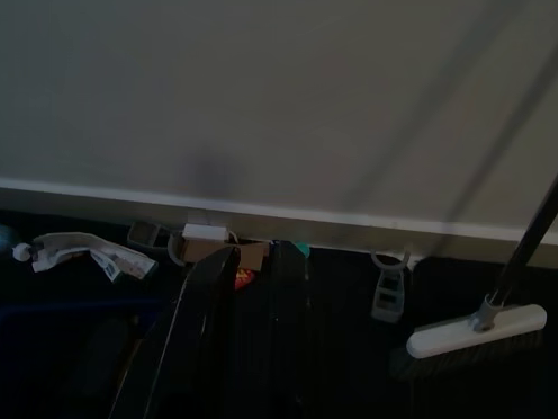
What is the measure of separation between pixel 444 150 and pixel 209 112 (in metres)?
0.30

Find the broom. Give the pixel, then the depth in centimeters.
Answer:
(477, 330), 65.3 centimeters

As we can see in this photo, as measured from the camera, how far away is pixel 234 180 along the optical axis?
0.71 m

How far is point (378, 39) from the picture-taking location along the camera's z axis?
0.45m

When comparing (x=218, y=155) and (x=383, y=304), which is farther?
(x=383, y=304)

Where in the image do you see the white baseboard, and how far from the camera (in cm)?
(72,197), 81.6 cm

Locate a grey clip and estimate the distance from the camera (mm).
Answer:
(389,290), 771 mm

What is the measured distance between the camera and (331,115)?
0.54 metres

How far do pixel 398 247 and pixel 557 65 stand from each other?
0.42 meters

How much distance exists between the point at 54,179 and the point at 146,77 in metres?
0.36

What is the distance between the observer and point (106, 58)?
51.5cm

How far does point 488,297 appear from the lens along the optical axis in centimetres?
61.4

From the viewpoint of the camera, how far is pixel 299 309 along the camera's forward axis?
0.264 ft

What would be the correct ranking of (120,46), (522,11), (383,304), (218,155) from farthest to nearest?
(383,304) → (218,155) → (120,46) → (522,11)

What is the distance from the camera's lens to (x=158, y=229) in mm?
843

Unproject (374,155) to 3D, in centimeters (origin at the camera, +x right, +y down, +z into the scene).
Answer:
(12.7, -7.1, 60.2)

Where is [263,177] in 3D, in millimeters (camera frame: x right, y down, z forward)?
(-23, -49, 689)

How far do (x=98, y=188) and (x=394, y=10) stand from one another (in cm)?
58.6

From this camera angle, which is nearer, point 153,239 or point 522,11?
point 522,11

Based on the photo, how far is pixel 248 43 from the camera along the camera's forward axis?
0.47m
